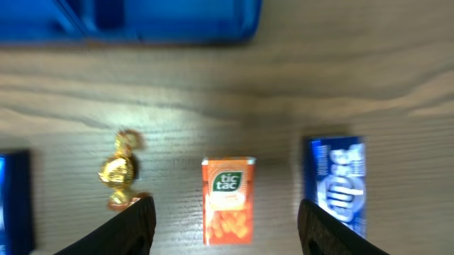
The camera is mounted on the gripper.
Does the TCP fall short of the flat blue gum pack after 10 centimetres along its heading? Answer yes or no.
Answer:
No
How much lateral travel brings the tool tip in line with the gold foil-wrapped candy? I need it in centimetres. Round it.
Answer:
8 left
gap between jaw tips and the small orange rectangular mint box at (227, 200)? I need it in centimetres. Round it. Digits only.
Answer:
7
Based on this wrist cam shot, is the flat blue gum pack left of where the TCP is now? Answer yes or no.
Answer:
No
